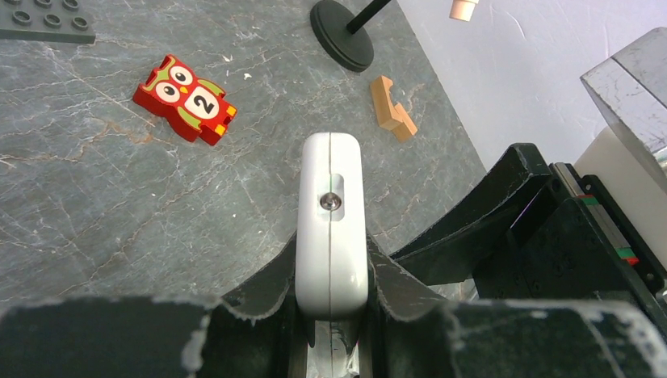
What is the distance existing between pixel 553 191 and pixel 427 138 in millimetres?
451

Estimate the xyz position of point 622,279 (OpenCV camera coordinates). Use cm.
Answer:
(9.7, 3.0, 11.4)

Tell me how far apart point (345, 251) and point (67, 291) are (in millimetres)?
197

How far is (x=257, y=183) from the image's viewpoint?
0.315 metres

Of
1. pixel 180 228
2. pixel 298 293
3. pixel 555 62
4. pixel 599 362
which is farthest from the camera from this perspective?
pixel 555 62

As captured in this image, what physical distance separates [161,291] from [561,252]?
230mm

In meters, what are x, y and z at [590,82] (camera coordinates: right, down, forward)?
(0.079, -0.033, 0.105)

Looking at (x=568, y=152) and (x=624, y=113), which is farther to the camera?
(x=568, y=152)

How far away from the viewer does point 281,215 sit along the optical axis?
32.1 centimetres

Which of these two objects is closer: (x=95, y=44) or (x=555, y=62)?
(x=95, y=44)

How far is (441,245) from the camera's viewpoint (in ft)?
0.573

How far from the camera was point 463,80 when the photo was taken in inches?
29.29

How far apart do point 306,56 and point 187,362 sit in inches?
17.65

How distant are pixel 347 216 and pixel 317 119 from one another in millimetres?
336

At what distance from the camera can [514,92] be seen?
0.692m

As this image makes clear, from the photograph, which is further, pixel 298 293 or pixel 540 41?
pixel 540 41

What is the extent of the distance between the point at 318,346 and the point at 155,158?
0.214 meters

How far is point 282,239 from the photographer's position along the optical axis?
311 mm

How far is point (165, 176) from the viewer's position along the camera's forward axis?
26.2 centimetres

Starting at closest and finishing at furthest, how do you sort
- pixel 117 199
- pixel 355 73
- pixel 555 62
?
pixel 117 199 < pixel 355 73 < pixel 555 62

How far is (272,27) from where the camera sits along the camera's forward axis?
41.9 centimetres

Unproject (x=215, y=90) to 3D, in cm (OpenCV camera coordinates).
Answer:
(-10.2, -8.4, 30.0)

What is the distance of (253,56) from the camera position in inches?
14.82
